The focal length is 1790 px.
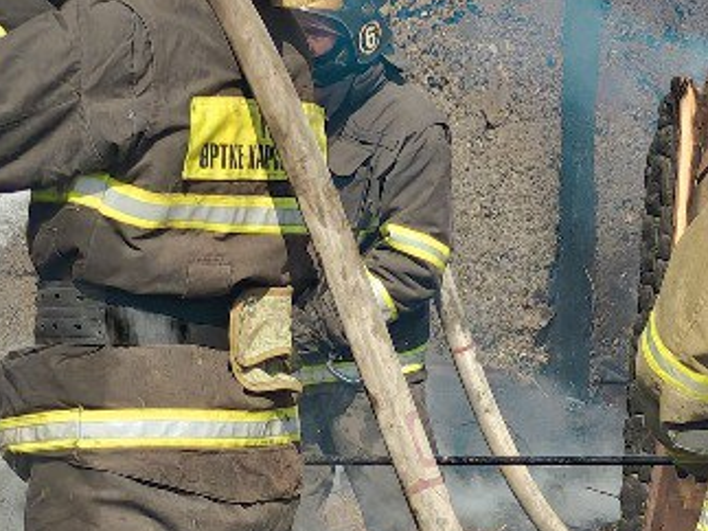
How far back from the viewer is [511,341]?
9525 millimetres

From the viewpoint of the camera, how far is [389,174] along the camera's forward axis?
5411 mm

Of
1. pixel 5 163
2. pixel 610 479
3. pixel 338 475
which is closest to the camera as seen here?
pixel 5 163

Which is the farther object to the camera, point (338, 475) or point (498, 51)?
point (498, 51)

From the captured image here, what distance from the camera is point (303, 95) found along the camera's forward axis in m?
3.49

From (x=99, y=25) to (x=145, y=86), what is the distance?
13 centimetres

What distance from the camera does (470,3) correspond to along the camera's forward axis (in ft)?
30.5

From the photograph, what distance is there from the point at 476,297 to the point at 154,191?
21.0ft

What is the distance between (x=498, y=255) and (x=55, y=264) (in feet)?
20.9

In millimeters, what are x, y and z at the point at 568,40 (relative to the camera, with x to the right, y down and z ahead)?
(1126, -1182, 9534)

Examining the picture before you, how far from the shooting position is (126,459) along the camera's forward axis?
3140mm

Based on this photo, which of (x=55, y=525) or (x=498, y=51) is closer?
(x=55, y=525)

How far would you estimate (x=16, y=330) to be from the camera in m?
7.58

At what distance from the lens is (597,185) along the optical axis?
31.9ft

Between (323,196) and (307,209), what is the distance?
35 millimetres

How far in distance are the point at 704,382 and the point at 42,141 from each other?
152 centimetres

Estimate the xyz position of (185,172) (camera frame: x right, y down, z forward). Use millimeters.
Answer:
(-296, -163, 3135)

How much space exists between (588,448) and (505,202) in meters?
1.36

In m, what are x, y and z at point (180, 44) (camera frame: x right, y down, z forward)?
(-0.30, -0.39, 3.13)

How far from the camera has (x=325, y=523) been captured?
21.1ft

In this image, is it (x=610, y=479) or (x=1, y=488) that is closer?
(x=1, y=488)

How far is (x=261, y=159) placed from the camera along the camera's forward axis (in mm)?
3270

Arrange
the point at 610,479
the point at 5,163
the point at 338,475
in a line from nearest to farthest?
1. the point at 5,163
2. the point at 338,475
3. the point at 610,479
